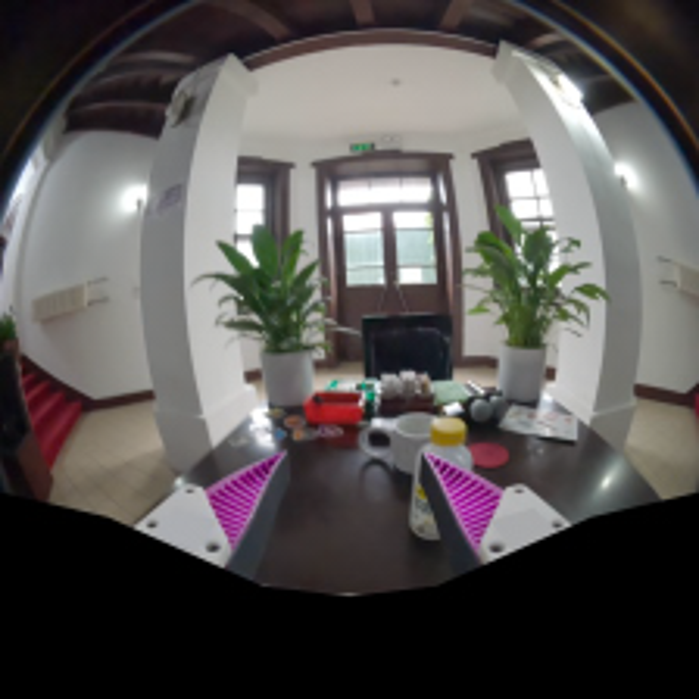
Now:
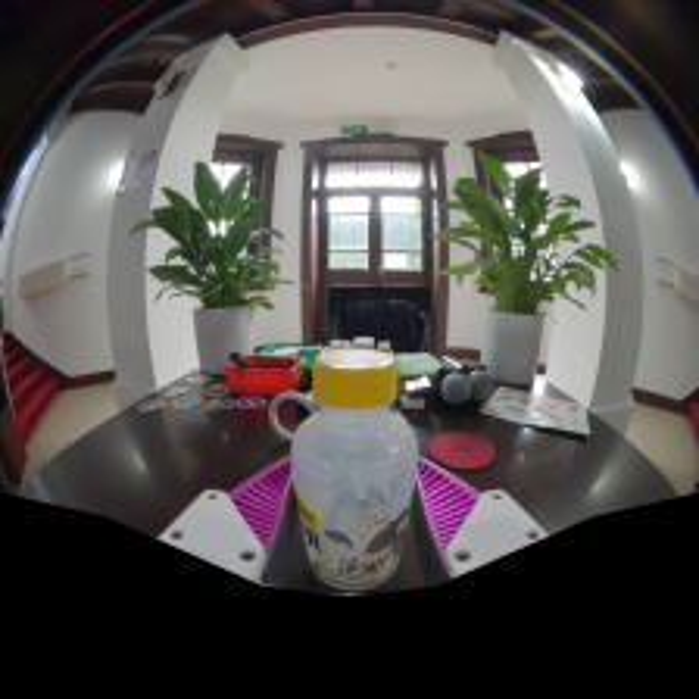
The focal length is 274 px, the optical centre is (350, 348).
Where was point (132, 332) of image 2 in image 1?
[175, 362]
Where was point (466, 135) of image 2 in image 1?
[471, 147]
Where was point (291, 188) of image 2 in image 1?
[306, 208]
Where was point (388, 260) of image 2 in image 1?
[404, 275]
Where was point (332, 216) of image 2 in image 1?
[347, 234]
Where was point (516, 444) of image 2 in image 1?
[525, 449]
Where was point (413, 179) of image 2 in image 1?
[422, 193]
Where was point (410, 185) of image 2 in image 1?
[420, 199]
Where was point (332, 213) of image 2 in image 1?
[347, 231]
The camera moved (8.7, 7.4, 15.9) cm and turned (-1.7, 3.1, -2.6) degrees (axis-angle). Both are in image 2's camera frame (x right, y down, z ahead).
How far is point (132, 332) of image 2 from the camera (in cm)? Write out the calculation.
In image 1: (175, 362)
Lens distortion: too large to triangulate
Estimated depth ≈ 104.9 cm
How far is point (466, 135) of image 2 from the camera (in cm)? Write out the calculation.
In image 1: (471, 147)
Lens distortion: too large to triangulate
Estimated depth ≈ 258.3 cm
